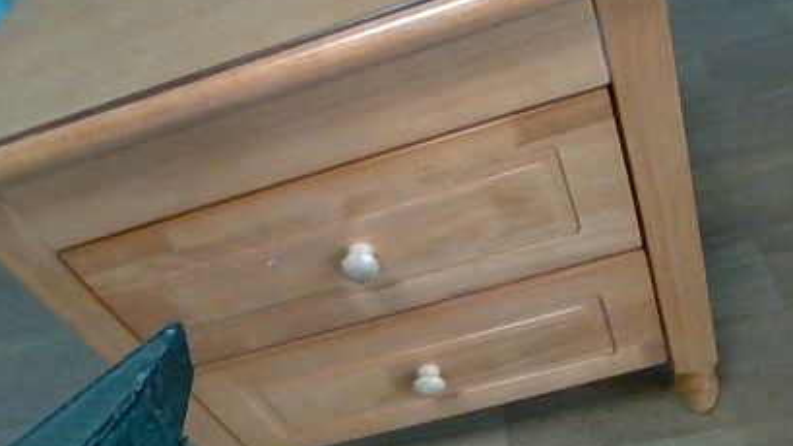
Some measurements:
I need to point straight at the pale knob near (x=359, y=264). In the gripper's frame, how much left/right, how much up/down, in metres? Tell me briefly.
Shift 0.054 m to the left and 0.237 m down.
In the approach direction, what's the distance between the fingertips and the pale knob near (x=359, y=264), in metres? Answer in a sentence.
Only counting the approach direction, the pale knob near (x=359, y=264) is forward of the fingertip plane by 0.329 m.
